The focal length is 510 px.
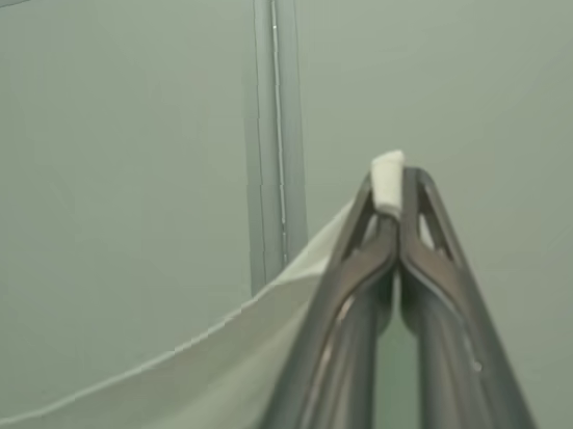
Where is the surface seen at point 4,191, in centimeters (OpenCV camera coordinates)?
(-39.6, -3.7, 83.3)

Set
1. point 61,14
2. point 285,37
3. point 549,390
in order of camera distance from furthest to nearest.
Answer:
point 61,14, point 285,37, point 549,390

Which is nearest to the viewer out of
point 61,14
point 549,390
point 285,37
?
point 549,390

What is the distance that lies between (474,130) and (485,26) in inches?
5.17

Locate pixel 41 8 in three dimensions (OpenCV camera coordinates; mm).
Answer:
(-369, -316, 840)

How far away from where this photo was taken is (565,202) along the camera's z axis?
530 mm

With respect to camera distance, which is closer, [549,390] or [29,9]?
[549,390]

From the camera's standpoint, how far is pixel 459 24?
0.584 metres

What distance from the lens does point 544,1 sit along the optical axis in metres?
0.540

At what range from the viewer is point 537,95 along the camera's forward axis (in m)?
0.543

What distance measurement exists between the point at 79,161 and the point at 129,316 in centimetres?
23.0

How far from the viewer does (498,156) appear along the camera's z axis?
56.2 centimetres

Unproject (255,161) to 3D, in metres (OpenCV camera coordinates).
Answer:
(-0.038, -0.071, 0.690)

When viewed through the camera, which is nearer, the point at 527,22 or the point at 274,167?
the point at 527,22

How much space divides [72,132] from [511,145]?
0.611 m

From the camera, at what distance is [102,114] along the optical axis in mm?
784

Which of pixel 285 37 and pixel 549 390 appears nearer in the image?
pixel 549 390

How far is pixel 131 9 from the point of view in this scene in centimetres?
77.9

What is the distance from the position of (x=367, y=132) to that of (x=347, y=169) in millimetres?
54

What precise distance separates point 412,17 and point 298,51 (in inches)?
6.20

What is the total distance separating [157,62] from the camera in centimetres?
75.7

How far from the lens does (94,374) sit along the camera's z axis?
29.33 inches

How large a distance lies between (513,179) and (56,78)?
668mm
